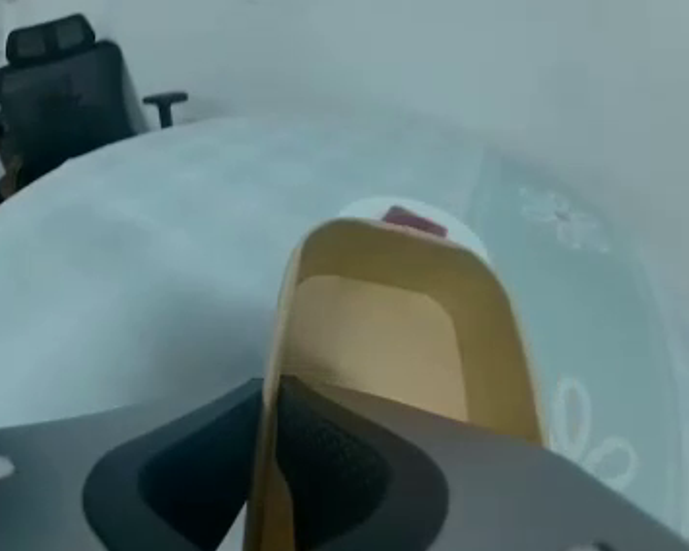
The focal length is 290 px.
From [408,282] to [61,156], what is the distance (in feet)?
4.344

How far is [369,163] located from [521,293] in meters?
0.267

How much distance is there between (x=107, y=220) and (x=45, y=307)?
0.125 m

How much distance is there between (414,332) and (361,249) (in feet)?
0.184

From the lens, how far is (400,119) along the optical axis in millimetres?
610

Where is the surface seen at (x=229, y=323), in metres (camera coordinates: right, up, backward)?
(-0.081, -0.036, -0.200)

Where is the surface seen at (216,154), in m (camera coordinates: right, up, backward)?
(-0.188, 0.183, -0.387)

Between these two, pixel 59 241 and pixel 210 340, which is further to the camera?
pixel 59 241

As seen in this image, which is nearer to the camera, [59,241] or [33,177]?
[59,241]

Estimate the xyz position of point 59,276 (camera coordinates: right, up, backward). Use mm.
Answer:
(-253, -8, -187)

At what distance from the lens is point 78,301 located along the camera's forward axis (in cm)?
17.8

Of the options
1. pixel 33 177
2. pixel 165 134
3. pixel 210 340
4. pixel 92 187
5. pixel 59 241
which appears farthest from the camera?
pixel 33 177

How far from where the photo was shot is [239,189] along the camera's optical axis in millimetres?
325

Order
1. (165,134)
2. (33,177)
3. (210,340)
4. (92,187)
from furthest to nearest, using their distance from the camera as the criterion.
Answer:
1. (33,177)
2. (165,134)
3. (92,187)
4. (210,340)

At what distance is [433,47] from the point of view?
505mm

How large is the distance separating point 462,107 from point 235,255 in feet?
1.914

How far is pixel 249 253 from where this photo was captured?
25.2cm

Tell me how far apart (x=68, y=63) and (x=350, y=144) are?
1.188 metres

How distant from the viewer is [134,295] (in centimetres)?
19.6

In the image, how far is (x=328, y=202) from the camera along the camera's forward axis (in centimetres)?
32.8

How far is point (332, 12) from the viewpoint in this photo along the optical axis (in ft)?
1.685

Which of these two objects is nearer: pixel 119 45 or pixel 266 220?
pixel 266 220

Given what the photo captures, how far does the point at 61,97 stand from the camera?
0.654 meters
